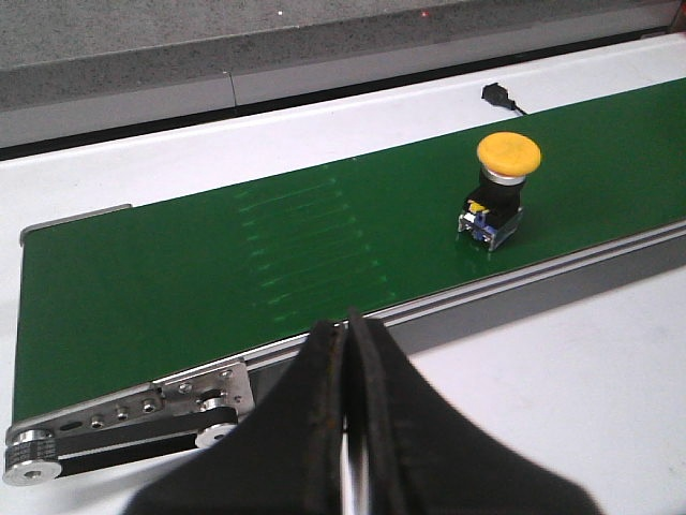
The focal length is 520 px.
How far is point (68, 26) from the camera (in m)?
0.523
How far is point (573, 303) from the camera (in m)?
0.417
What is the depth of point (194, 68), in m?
0.527
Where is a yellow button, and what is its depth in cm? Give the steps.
Pixel: (510, 155)
Opposite edges: (477, 154), (540, 154)
Apparent size = 540 - 477 = 63 px
Physical size: about 3.6 cm
Distance = focal length * physical size / apparent size = 520 * 3.6 / 63 = 29.7 cm
